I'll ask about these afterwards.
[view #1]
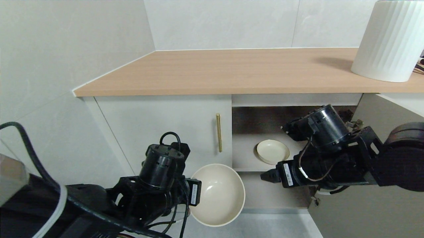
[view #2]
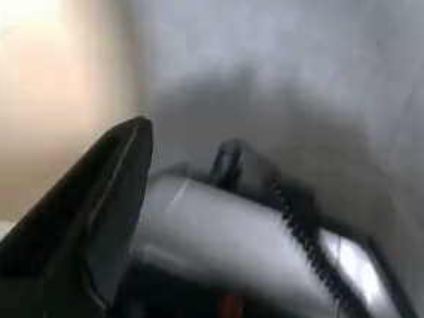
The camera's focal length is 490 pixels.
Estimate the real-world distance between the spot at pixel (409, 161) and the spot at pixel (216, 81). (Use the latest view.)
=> around 31.9 cm
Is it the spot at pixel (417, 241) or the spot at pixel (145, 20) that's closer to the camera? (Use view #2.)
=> the spot at pixel (417, 241)
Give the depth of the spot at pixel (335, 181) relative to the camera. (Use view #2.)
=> around 70.9 cm
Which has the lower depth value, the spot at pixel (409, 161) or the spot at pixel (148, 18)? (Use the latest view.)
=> the spot at pixel (409, 161)
